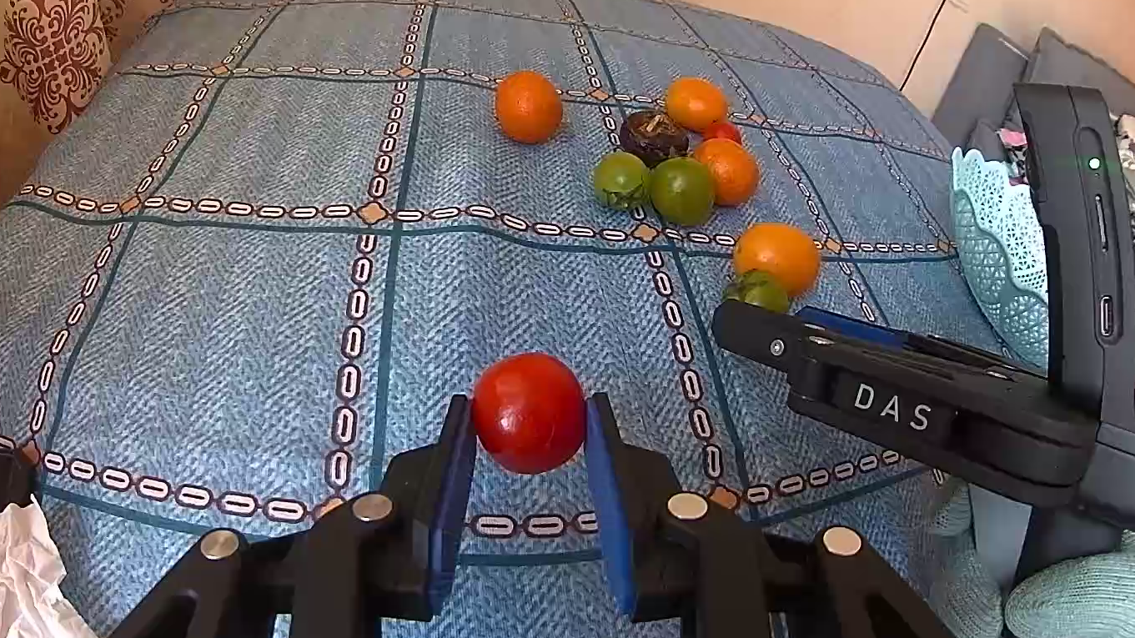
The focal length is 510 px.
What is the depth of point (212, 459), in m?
0.135
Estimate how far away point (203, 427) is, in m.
0.142
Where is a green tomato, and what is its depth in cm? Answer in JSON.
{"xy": [620, 178], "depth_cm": 23.6}
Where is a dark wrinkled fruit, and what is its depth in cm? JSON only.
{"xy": [652, 136], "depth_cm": 27.0}
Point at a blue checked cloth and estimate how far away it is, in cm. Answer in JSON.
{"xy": [240, 290], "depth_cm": 17.9}
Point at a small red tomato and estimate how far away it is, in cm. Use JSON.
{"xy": [527, 399], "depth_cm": 10.8}
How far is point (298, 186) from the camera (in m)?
0.222
